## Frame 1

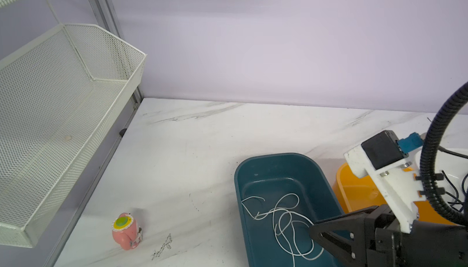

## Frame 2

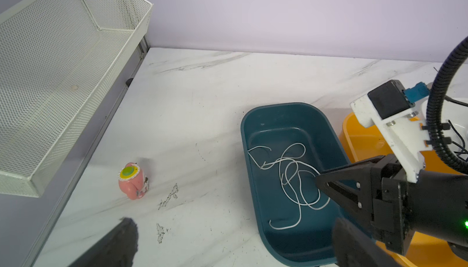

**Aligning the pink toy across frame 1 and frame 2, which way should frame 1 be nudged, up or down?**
up

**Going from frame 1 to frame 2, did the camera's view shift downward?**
yes

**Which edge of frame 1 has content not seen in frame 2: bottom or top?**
top

